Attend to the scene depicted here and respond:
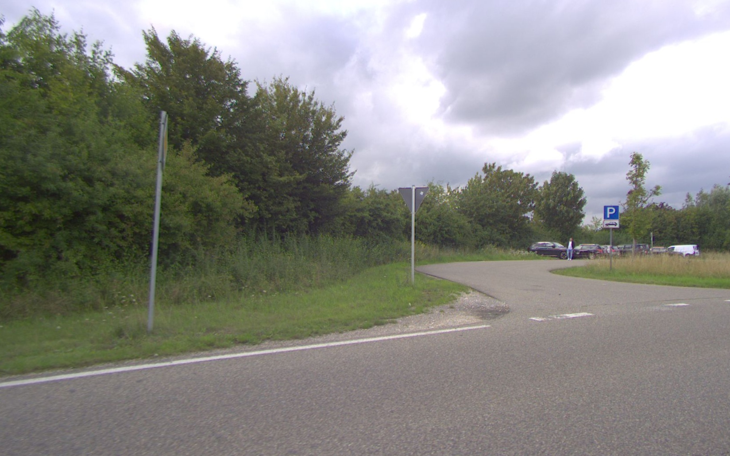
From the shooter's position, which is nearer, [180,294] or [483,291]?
[180,294]

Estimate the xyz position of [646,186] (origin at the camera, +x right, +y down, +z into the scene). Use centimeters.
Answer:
(1400, -197, 2159)

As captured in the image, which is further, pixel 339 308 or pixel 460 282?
pixel 460 282

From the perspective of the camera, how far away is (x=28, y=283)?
8318mm

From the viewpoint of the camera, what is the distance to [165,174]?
11160mm

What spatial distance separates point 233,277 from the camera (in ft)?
36.8

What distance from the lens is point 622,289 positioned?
1126cm

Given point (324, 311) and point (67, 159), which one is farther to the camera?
point (67, 159)

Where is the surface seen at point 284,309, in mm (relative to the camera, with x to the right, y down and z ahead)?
(-1581, 1541, 8586)

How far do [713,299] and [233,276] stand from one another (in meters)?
11.3

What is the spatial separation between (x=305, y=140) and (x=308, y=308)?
12446 millimetres

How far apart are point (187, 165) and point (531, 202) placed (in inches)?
1771

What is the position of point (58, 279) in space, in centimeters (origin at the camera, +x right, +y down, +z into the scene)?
(-604, 97, 865)

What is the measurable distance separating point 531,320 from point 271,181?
12.3 meters

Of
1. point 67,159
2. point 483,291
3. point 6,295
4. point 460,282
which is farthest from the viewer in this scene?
point 460,282

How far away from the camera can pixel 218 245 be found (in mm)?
14455

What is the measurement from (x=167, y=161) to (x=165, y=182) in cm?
78

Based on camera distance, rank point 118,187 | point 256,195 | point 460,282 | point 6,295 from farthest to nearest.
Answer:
point 256,195 > point 460,282 > point 118,187 > point 6,295

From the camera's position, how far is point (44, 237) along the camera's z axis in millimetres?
8818

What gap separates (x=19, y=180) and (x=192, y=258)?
373 centimetres

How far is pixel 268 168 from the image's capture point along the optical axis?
1671 cm

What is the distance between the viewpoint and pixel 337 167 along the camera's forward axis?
1874 cm

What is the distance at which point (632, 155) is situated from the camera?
21.7 meters
